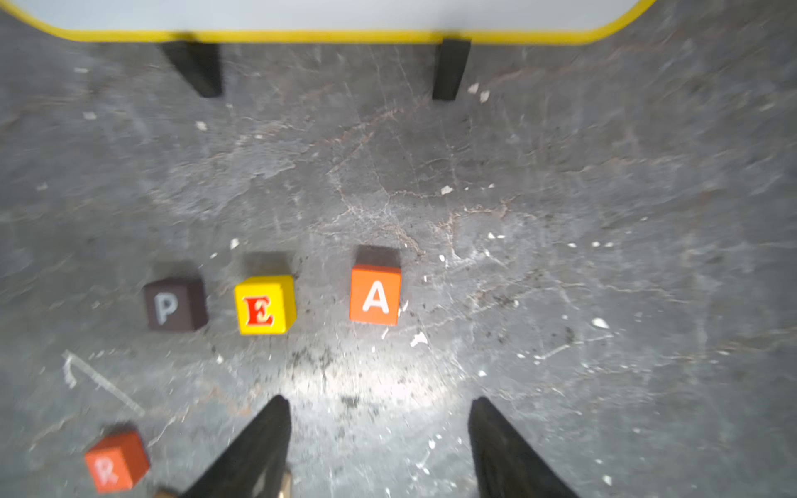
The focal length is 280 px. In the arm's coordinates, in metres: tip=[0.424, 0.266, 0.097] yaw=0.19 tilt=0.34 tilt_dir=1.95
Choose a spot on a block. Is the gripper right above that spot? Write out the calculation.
Block: pixel (375, 281)
Spot straight below the gripper: (394, 323)
Error right in the picture ≈ -0.012 m
Error up in the picture ≈ 0.025 m
Picture right, in the arm's axes = (cos(yaw), sin(yaw)) = (cos(0.19), sin(0.19)) = (0.982, 0.189)
Picture up, in the arm's axes = (-sin(yaw), cos(yaw)) = (-0.189, 0.982)
Move = error right * picture right + error up * picture up = -0.012 * (0.982, 0.189) + 0.025 * (-0.189, 0.982) = (-0.017, 0.022) m
New position = tip + move = (0.424, 0.266) + (-0.017, 0.022) = (0.407, 0.288) m
Distance to move = sqrt((-0.017)^2 + 0.022^2) = 0.028 m
Lined up (within 0.02 m)? 0.028 >= 0.02, so no
